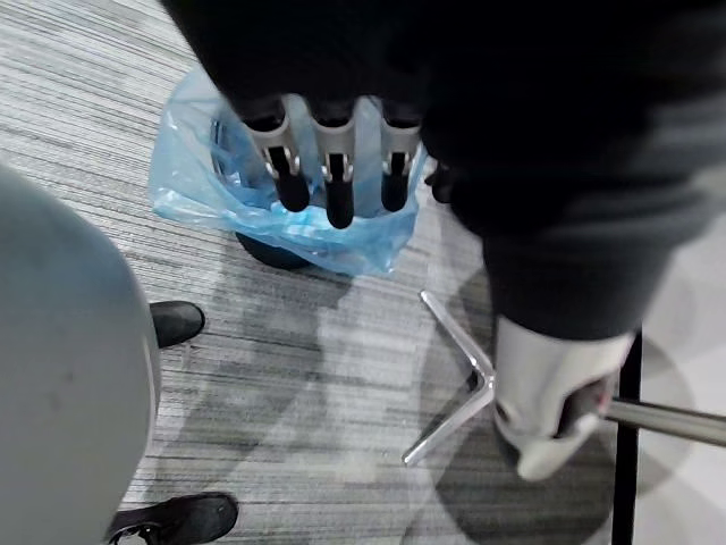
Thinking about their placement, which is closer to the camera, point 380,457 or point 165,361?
point 165,361

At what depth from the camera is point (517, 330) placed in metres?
0.059

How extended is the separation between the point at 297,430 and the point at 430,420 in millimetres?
259

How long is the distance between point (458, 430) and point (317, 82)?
0.731 meters

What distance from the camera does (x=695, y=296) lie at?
2.498 ft

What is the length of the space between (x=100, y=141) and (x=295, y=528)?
0.659m

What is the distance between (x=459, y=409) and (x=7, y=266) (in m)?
0.655

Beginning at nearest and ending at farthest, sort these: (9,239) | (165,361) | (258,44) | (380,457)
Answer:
1. (258,44)
2. (9,239)
3. (165,361)
4. (380,457)

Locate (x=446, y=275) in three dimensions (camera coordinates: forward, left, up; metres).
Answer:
(0.713, -0.154, 0.014)

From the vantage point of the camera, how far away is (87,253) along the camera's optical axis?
16.9 centimetres

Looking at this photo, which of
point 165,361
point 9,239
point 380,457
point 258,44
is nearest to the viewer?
point 258,44

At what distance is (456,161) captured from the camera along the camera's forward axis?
0.173 feet

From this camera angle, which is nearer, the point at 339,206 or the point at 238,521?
the point at 339,206

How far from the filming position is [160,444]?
1.582 ft

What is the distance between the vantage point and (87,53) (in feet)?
1.636

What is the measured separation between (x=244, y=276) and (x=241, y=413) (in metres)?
0.215

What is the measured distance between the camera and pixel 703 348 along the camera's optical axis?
2.375 feet

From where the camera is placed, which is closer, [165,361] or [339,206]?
[339,206]

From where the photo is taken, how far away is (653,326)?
826 millimetres

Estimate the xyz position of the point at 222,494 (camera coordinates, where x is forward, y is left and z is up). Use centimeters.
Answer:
(50.9, 22.4, -31.8)

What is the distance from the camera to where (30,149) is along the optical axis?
1.503 feet

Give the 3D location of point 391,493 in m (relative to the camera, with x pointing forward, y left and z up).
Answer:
(0.620, -0.035, -0.384)

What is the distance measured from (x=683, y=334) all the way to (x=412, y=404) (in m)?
0.646
